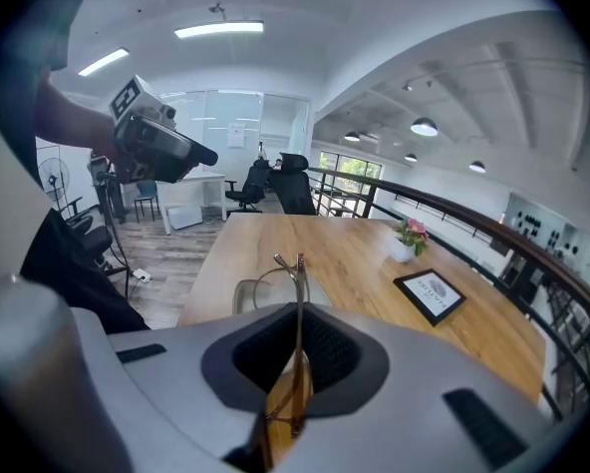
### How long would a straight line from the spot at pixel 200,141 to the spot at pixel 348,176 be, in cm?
284.8 cm

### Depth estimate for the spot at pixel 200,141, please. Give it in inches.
94.2 in

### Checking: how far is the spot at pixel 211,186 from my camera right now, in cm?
272.3 cm

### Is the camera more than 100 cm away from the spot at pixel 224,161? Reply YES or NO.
YES

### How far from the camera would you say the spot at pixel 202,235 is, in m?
1.953 m

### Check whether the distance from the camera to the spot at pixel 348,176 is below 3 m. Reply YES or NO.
YES

